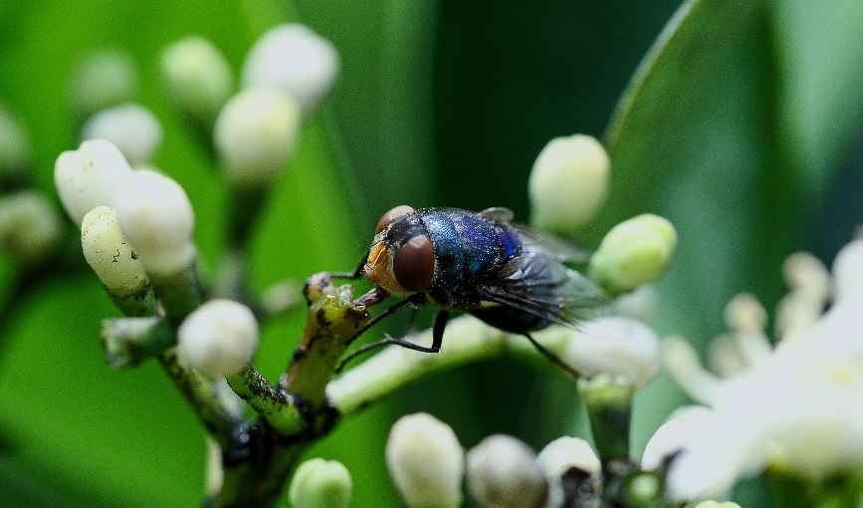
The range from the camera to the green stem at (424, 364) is 6.6 centimetres.
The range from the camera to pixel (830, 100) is 8.4 centimetres.
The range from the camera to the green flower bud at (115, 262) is 6.1 centimetres.
